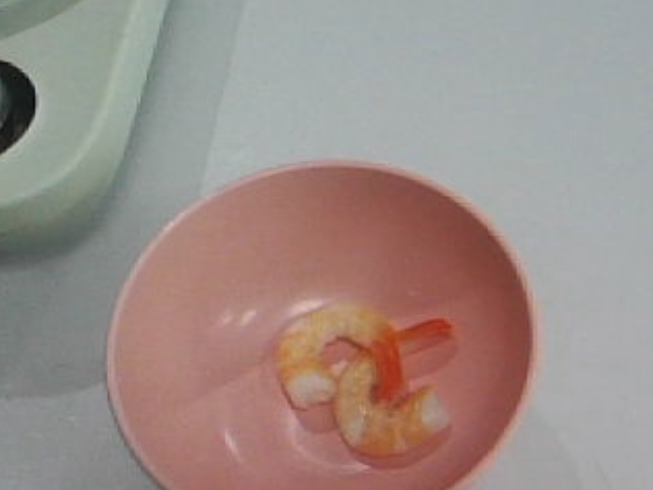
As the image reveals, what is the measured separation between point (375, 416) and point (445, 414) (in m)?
0.025

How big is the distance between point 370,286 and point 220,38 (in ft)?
0.530

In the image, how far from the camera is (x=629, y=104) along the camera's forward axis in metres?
0.435

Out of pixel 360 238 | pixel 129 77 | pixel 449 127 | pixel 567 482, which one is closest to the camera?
pixel 567 482

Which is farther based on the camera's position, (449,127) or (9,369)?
(449,127)

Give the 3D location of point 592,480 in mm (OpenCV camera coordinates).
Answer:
(92, 81, 340)

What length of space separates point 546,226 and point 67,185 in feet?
0.600

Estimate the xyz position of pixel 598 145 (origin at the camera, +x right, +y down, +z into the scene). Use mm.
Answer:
(115, -42, 424)

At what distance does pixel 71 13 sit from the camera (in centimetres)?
40.7

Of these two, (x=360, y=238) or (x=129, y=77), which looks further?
(x=129, y=77)

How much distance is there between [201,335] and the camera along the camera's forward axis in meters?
0.362

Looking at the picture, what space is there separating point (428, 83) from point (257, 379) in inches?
6.39

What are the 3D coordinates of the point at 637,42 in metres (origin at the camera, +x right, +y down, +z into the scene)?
(0.140, -0.091, 0.455)

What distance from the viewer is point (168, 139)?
0.443 metres

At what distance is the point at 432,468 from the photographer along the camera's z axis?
0.336m

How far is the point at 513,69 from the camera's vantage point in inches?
17.80

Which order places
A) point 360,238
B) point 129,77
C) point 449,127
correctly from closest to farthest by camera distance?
point 360,238 < point 129,77 < point 449,127

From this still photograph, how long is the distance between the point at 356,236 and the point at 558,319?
8.4 centimetres

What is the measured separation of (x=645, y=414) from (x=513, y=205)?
0.104m

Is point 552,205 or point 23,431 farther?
point 552,205

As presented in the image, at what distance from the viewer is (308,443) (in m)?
0.355

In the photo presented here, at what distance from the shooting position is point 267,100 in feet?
1.487

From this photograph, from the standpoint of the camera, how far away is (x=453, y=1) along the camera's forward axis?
47.9cm
